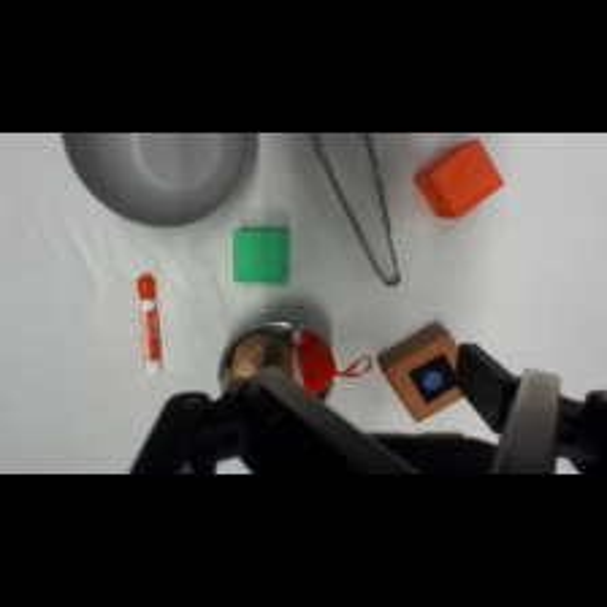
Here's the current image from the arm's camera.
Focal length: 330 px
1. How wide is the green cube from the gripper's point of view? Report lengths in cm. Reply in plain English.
Close to 5.7 cm.
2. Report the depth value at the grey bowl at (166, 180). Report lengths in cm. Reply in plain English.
Maybe 37.2 cm.
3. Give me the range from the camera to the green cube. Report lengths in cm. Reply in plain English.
Somewhere near 34.7 cm.
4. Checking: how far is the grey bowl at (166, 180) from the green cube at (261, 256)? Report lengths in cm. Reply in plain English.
14.5 cm
